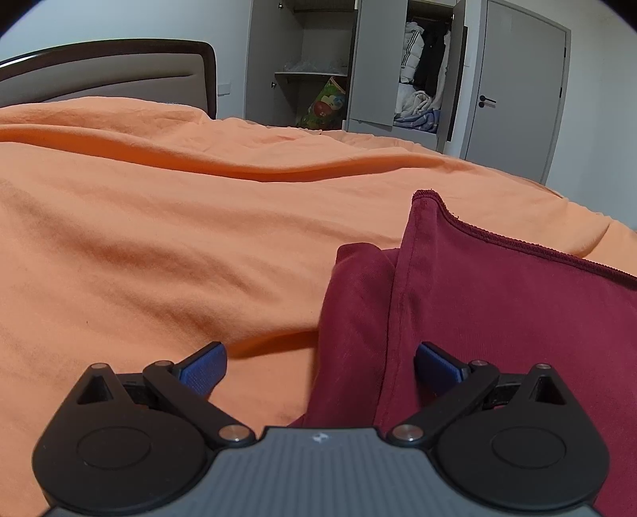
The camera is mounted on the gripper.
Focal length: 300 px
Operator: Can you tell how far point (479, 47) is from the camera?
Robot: 62.5 inches or so.
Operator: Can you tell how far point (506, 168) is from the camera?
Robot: 82.8 inches or so.
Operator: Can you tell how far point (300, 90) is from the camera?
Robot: 105.9 inches or so.
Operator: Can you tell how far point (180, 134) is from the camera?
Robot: 18.5 inches or so.
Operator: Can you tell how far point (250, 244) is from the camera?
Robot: 7.5 inches or so.
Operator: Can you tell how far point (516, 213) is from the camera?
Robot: 14.1 inches or so.
